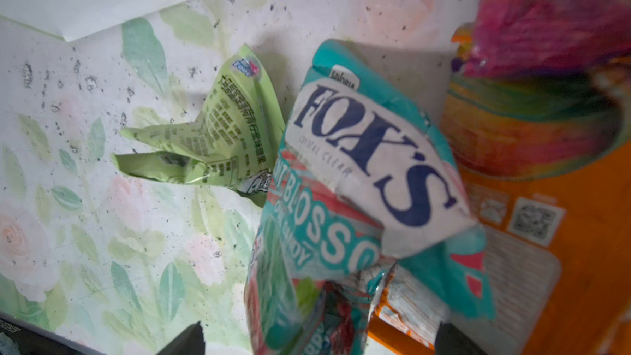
<question>Is the green packet at pixel column 219, row 150 further left than the gripper is? Reply YES or NO.</question>
<answer>YES</answer>
<question>What's the remaining forward stroke to the green packet at pixel column 219, row 150?</question>
<answer>Around 48 mm</answer>
